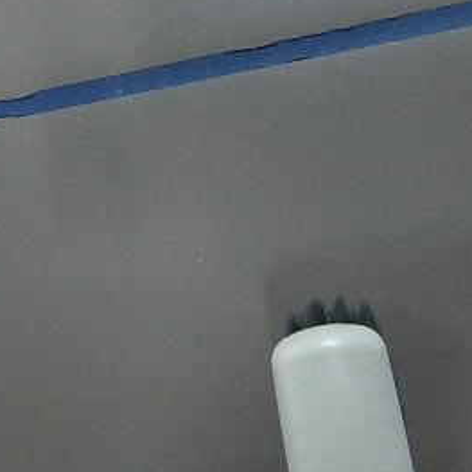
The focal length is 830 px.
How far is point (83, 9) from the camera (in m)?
0.37
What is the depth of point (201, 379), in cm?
33.8
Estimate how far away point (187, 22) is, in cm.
35.7
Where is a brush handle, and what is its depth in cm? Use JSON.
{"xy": [343, 433], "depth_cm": 27.1}
